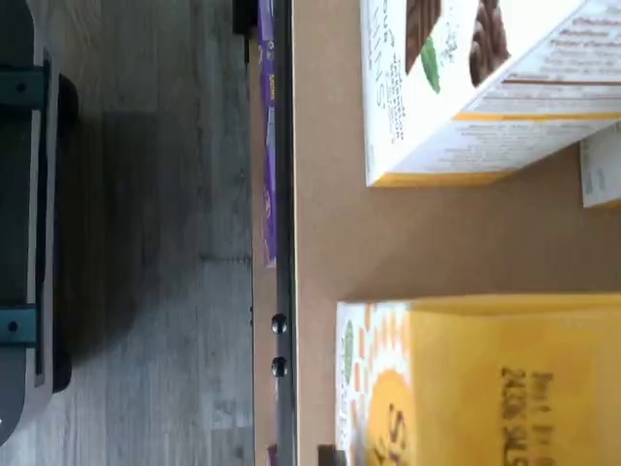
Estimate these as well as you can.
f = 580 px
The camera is 232 mm above the shelf.
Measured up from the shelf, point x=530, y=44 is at 136 mm.
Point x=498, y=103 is 105 mm above the shelf.
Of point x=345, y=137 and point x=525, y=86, point x=525, y=86 is higher.
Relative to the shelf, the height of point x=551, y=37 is 139 mm.
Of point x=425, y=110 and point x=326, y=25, point x=326, y=25 is lower.
